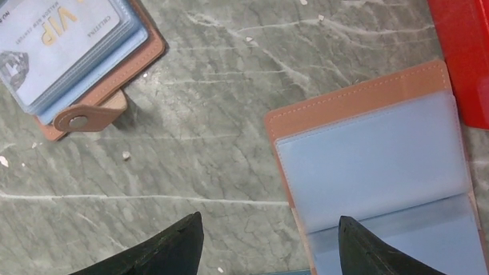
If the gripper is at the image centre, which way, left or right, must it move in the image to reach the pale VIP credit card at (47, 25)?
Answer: Left
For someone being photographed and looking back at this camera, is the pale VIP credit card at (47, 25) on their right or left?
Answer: Right
